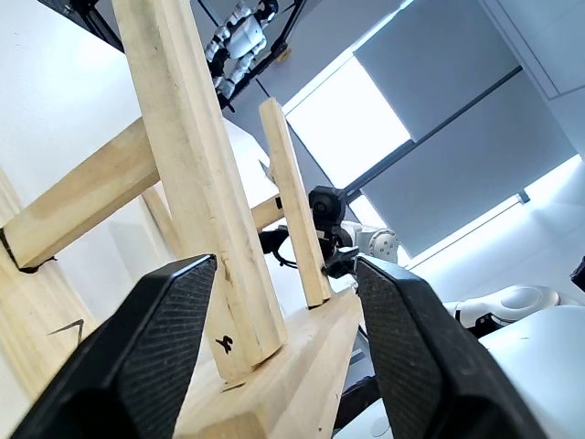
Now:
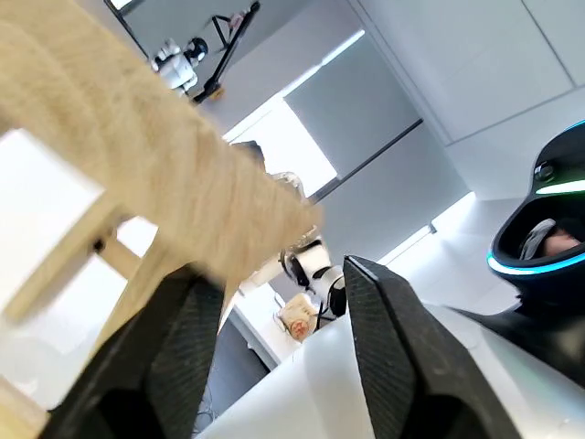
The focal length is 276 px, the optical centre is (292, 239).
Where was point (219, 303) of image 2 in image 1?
on the gripper
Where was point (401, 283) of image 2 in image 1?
on the gripper
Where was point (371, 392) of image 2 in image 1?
on the gripper
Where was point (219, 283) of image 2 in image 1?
on the gripper
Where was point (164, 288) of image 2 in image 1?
on the gripper
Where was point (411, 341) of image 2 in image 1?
on the gripper
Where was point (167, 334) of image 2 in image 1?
on the gripper
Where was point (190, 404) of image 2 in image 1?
on the gripper
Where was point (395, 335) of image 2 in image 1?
on the gripper
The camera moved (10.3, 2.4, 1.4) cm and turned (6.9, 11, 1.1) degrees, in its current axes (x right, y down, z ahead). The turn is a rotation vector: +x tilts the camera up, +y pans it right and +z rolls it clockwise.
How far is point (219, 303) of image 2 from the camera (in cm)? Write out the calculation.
In image 1: it moves with the camera, so can't triangulate
Depth ≈ 8.2 cm
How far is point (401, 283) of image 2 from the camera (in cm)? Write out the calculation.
In image 1: it moves with the camera, so can't triangulate
Depth ≈ 7.3 cm
